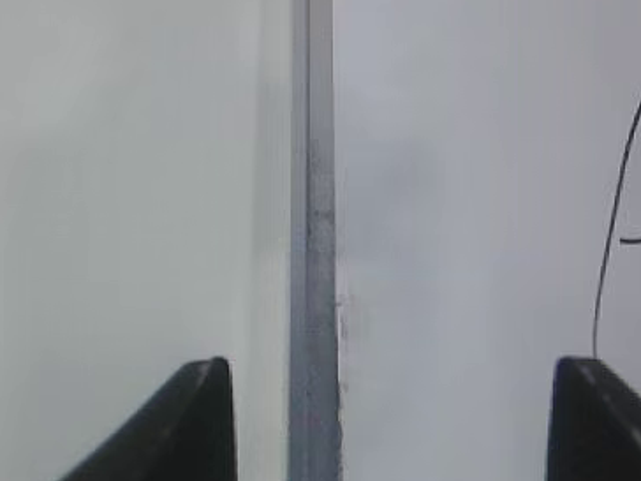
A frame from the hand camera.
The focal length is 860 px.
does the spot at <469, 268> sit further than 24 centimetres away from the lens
yes
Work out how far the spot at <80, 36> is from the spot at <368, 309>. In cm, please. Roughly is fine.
18 centimetres
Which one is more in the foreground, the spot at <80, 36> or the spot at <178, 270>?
the spot at <178, 270>
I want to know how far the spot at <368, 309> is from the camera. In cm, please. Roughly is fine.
33 centimetres
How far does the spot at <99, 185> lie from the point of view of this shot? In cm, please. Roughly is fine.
36 centimetres
